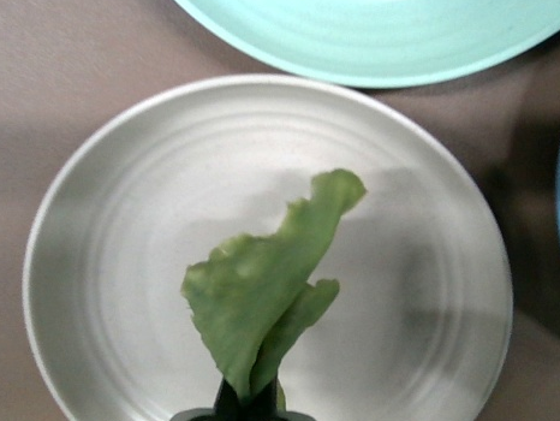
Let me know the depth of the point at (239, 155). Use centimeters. ~18.9cm
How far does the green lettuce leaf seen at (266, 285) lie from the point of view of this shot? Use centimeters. ~14.0cm
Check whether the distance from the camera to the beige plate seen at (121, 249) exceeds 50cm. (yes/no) no
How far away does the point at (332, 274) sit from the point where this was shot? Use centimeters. ~20.3cm
